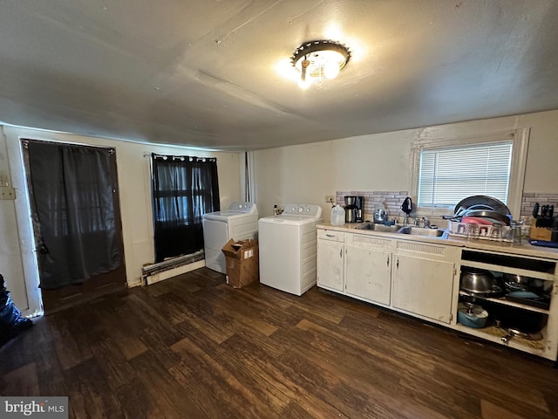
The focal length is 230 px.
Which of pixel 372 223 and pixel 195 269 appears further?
pixel 195 269

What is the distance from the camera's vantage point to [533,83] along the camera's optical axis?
1.48 m

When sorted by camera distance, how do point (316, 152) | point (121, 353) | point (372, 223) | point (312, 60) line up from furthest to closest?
point (316, 152), point (372, 223), point (121, 353), point (312, 60)

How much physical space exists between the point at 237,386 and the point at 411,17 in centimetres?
232

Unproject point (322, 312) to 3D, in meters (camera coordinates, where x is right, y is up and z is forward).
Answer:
(0.49, -1.15, 2.56)

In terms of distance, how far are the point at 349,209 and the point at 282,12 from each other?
8.37 feet

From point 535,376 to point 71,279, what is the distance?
15.0 feet

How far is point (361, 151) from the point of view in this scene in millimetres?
3137

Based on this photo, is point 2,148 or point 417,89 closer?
point 417,89

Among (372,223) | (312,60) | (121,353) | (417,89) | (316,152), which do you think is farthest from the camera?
(316,152)

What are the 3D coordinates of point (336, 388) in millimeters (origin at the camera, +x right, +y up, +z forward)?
(405, -1270, 1615)

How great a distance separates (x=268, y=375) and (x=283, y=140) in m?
2.79

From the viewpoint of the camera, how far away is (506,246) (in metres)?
1.86

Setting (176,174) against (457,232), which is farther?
(176,174)

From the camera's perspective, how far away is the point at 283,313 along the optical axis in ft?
8.35

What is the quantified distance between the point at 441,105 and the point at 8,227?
171 inches

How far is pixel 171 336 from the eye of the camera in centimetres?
221

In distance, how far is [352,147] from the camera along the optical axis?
320 centimetres

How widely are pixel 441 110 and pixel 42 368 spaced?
3987 mm

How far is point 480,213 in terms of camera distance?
6.97 feet

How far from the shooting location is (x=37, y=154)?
8.13ft

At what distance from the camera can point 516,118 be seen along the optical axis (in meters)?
2.19

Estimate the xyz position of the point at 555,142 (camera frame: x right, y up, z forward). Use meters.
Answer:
(2.51, 0.60, 2.06)
